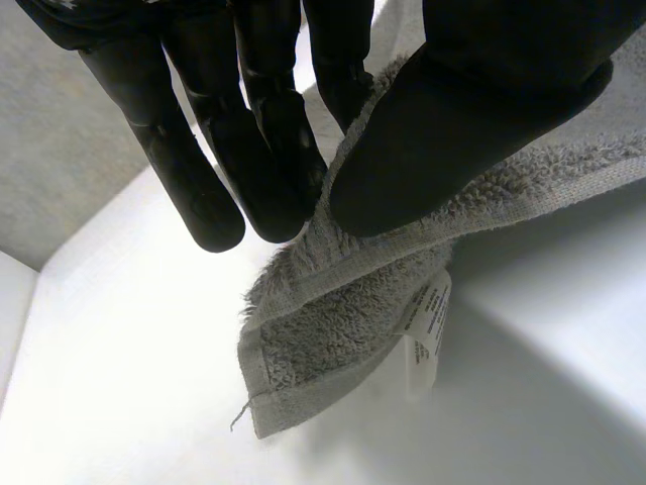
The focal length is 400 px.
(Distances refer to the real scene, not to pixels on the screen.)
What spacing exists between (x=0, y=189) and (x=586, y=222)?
72.1cm

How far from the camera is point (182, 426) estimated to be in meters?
0.229

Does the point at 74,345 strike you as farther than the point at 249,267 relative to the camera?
Yes

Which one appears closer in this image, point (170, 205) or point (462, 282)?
point (462, 282)

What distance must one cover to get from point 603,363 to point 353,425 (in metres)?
0.097

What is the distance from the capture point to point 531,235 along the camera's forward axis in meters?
0.180

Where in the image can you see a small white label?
[429, 328]

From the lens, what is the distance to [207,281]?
31.4cm

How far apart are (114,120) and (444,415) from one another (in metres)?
0.638

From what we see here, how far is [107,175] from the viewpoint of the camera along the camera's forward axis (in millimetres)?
632

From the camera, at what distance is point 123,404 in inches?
10.92

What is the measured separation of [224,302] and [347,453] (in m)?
0.151

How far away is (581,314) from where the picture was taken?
0.148 m

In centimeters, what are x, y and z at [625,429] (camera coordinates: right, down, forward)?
(9.3, 5.7, 12.1)

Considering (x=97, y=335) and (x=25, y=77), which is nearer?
(x=97, y=335)

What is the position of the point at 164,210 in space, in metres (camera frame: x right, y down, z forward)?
(-0.193, -0.042, 0.476)

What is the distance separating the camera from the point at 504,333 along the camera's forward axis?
15.9 centimetres

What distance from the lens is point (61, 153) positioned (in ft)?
1.940
